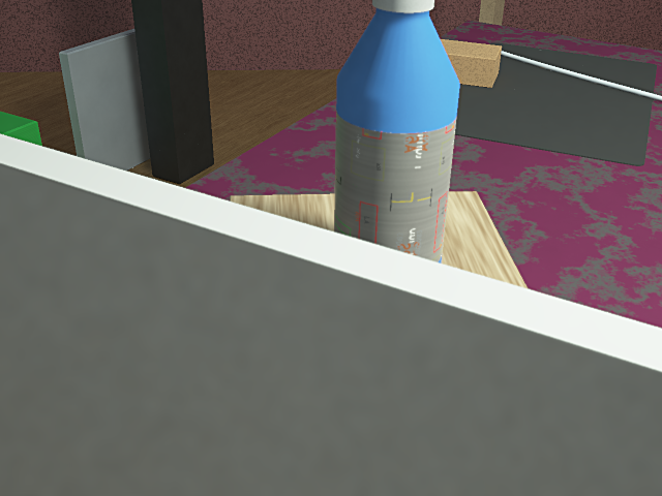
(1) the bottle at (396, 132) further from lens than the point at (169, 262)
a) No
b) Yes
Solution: b
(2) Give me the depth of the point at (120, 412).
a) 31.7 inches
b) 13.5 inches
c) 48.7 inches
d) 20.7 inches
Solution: b
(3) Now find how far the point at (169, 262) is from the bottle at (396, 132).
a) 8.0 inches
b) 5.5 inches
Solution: b
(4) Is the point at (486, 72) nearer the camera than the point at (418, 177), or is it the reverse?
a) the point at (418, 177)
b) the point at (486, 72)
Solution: a
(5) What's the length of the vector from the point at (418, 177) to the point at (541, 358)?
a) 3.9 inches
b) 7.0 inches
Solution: b
